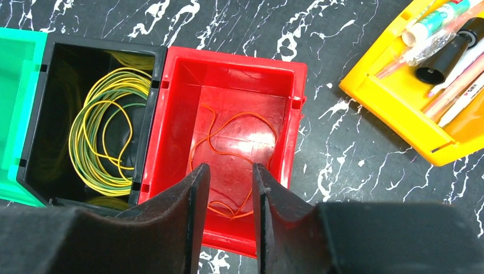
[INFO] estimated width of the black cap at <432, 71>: 2.1 cm.
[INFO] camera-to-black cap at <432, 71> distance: 25.3 cm.
